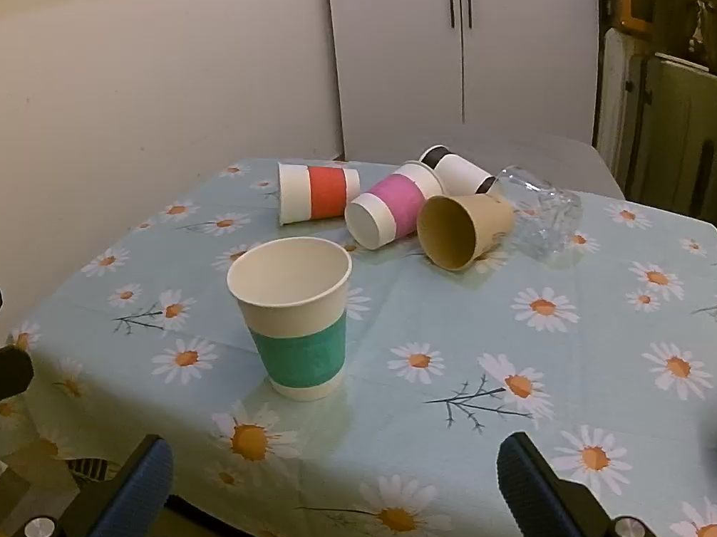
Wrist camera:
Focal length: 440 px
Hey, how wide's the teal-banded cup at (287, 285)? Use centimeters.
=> around 6.0 centimeters
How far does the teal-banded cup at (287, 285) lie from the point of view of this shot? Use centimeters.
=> around 28.0 centimeters
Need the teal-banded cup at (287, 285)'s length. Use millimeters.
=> around 103 millimeters
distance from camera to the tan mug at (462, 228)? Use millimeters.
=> around 395 millimeters
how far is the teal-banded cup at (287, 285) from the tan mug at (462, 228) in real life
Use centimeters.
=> around 20.2 centimeters
